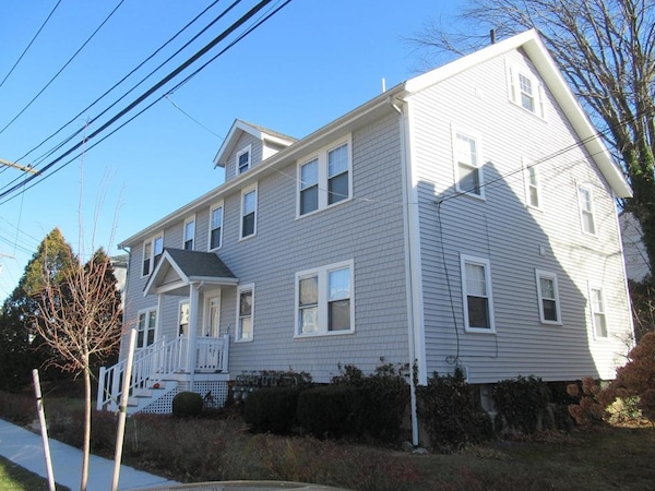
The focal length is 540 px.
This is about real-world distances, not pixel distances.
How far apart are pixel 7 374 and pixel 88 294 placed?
16168 millimetres

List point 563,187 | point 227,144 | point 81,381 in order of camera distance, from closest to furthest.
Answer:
point 563,187 < point 227,144 < point 81,381

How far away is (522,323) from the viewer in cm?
1261

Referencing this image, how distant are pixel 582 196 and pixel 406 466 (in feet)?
41.0

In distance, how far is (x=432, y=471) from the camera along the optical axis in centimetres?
687

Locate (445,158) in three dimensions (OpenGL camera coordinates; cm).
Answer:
(263, 193, -1216)

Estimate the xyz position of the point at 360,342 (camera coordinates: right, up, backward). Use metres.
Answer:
(0.69, -2.02, -11.38)

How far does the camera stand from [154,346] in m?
15.9

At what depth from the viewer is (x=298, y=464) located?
6440mm

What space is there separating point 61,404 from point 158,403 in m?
2.50

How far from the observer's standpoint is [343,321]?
12020 millimetres

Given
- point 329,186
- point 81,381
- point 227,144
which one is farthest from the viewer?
point 81,381

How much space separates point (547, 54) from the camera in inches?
609

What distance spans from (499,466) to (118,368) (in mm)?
10877

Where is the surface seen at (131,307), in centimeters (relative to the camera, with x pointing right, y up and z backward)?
(-798, -251, -2203)

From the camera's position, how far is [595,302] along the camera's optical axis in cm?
1533

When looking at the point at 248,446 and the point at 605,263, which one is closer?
the point at 248,446

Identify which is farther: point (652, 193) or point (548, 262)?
point (652, 193)

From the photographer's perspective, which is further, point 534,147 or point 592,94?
point 592,94

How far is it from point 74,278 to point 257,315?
6742 mm

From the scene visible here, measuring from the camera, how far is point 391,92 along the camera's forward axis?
1110 centimetres

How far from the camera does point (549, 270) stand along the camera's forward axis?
14007 millimetres

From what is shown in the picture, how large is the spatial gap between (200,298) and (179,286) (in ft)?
4.80
